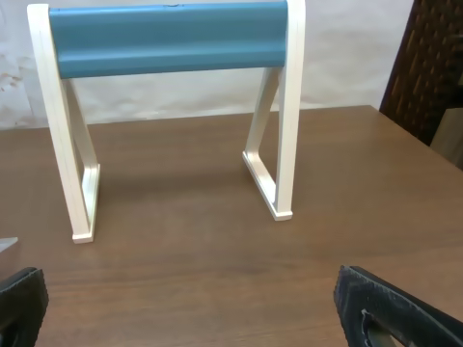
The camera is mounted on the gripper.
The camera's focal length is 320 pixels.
What is the fingertip distance to the stand at (169, 39)? (in mm) Roughly is fine.
The stand at (169, 39) is located 311 mm from the end effector's fingertips.

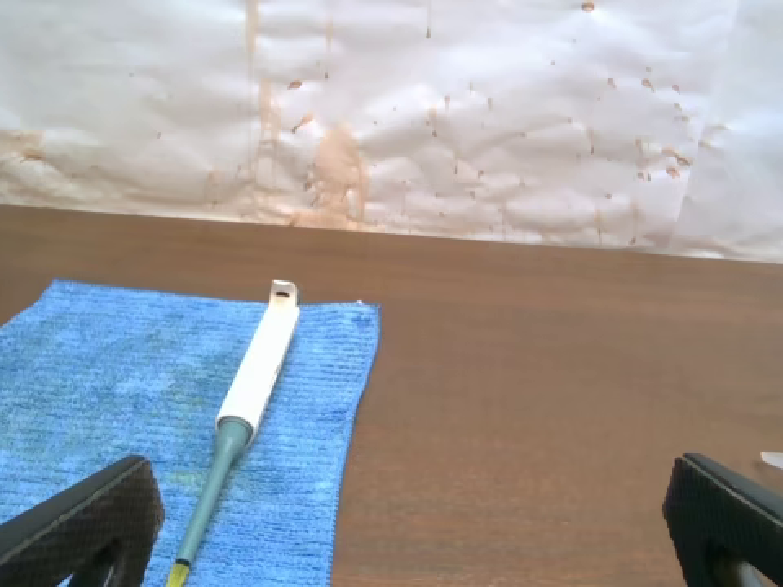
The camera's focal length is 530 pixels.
What is the fingertip distance to the pipette at (258, 374)? (in mm) Roughly is fine.
The pipette at (258, 374) is located 281 mm from the end effector's fingertips.

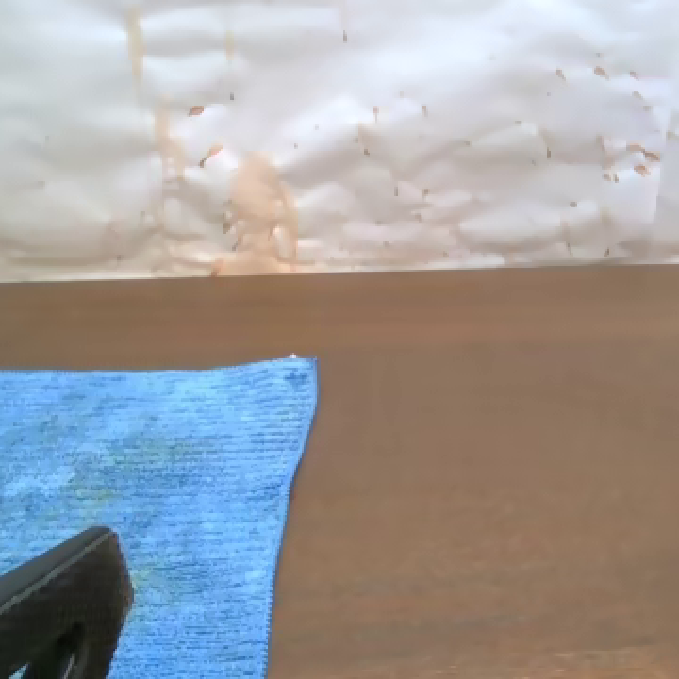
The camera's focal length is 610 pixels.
What is the fingertip distance to the cloth at (63, 493)? (in mm) Roughly is fine.
The cloth at (63, 493) is located 322 mm from the end effector's fingertips.

